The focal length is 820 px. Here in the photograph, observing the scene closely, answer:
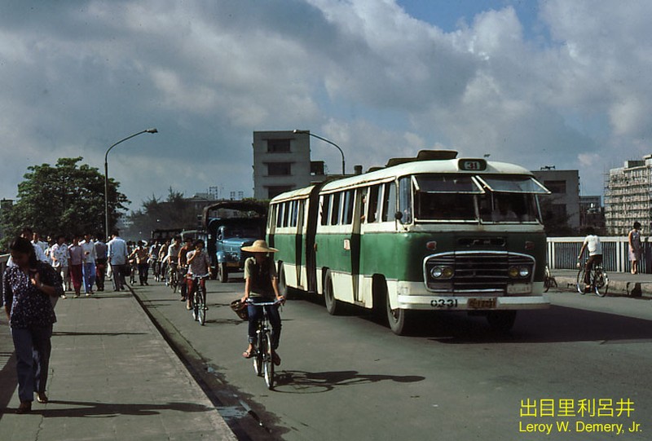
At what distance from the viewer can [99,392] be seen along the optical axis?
339 inches

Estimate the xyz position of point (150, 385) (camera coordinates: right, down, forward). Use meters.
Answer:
(-1.92, 1.80, 8.98)

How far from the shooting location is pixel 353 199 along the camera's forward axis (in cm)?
1631

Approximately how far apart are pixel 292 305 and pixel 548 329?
814 centimetres

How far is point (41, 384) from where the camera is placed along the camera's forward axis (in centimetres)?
810

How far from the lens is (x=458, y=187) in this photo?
43.3ft

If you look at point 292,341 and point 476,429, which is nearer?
point 476,429

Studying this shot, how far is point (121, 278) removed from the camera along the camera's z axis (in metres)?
28.4

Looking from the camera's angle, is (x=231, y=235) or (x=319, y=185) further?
(x=231, y=235)

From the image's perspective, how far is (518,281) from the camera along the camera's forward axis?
12938 mm

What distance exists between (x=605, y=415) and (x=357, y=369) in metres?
3.65

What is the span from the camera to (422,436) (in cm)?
672

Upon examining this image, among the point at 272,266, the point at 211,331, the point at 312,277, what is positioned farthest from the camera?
the point at 312,277

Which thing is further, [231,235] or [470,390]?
[231,235]

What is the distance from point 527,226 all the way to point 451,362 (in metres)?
3.43

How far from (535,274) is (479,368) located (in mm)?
3412

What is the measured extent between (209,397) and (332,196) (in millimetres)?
9913

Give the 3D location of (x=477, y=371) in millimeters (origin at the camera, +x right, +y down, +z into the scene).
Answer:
(1818, 1813, 9898)

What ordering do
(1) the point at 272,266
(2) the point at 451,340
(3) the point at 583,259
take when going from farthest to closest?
(3) the point at 583,259 → (2) the point at 451,340 → (1) the point at 272,266

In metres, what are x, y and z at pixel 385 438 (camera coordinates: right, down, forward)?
(0.48, 1.78, 6.69)

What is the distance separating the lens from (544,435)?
6.61 m

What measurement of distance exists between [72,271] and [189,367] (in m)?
15.4

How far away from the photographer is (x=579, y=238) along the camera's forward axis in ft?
116
